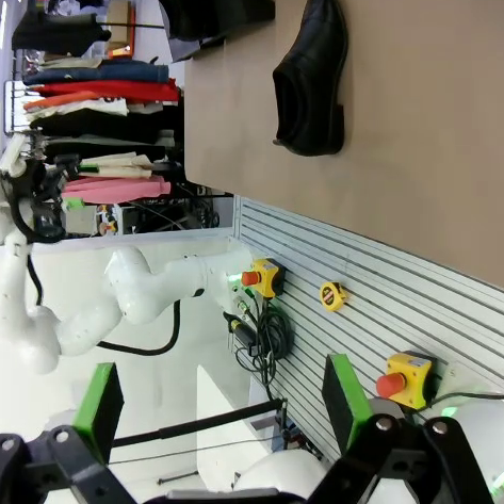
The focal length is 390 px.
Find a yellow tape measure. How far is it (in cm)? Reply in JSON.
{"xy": [332, 295], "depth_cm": 78.6}
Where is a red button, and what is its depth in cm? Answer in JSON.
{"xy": [408, 376], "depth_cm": 55.2}
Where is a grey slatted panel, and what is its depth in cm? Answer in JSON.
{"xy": [470, 334], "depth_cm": 49.7}
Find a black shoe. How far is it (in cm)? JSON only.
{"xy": [310, 78], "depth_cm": 47.8}
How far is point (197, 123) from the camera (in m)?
1.048
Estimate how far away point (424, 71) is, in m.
0.383
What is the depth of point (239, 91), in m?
0.807
